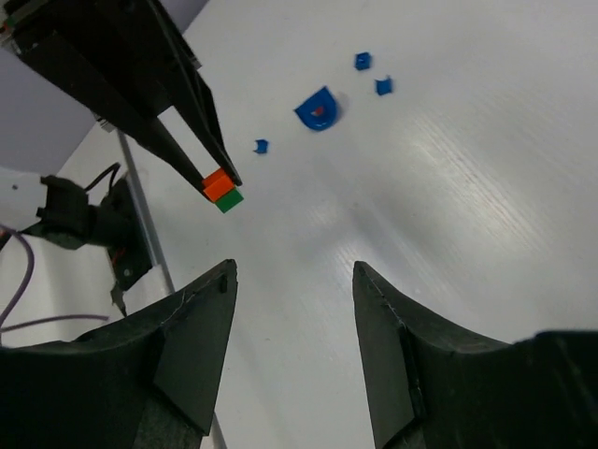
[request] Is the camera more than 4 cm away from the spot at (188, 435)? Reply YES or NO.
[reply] YES.
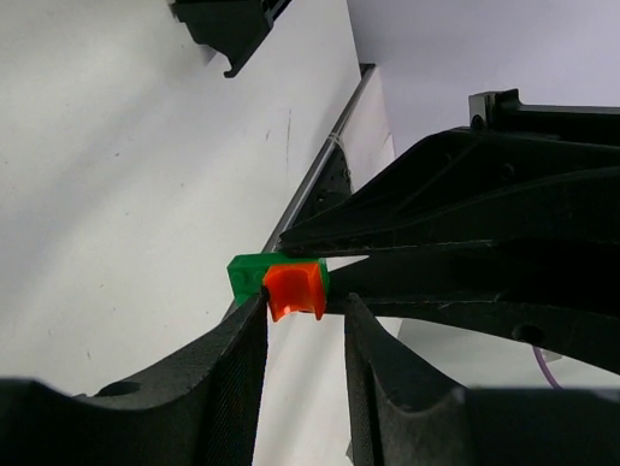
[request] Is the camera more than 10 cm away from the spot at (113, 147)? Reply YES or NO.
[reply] YES.
